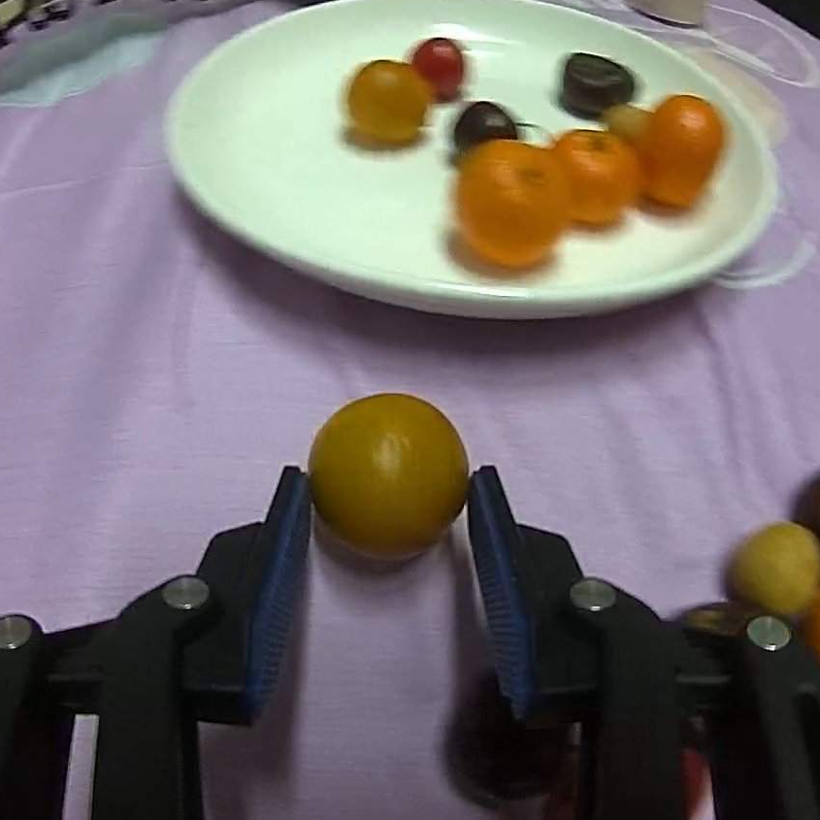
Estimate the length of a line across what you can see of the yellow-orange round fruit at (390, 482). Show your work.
Actual size ≈ 3.4 cm
Edge pixels: (369, 396), (410, 557)
Apparent size = √((410 - 369)² + (557 - 396)²) = 166 px
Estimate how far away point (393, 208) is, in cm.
22.2
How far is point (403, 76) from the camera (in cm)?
22.9
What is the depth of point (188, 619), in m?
0.072
